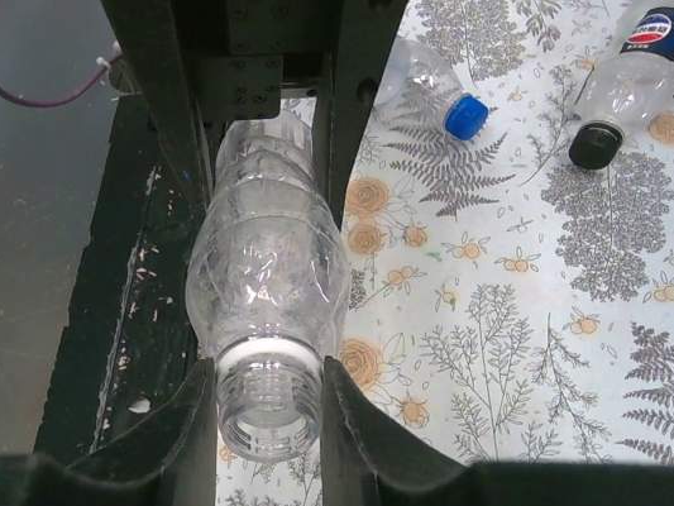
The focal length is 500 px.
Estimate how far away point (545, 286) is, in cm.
35.5
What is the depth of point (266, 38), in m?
0.190
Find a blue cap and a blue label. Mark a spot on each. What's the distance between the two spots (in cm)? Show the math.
Blue cap: at (468, 115), depth ≈ 37.6 cm
Blue label: at (655, 36), depth ≈ 34.6 cm
Offset in the image plane ≈ 12.8 cm
Depth offset = 37.6 − 34.6 = 3.0 cm
Total distance = √(offset in the image plane² + depth offset²) = √(12.8² + 3.0²) = 13.1 cm
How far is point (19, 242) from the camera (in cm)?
48.6
